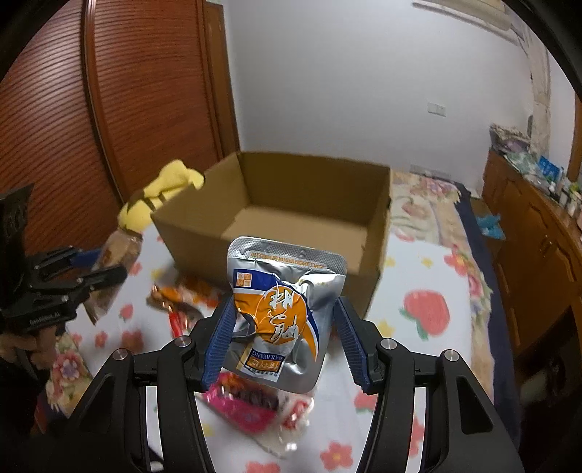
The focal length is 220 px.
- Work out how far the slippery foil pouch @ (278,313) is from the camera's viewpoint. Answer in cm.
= 10.8
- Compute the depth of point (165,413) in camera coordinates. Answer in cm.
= 4.1
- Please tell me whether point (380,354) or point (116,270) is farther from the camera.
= point (116,270)
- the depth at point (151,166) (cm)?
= 87.1
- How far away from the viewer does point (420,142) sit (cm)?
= 157.3
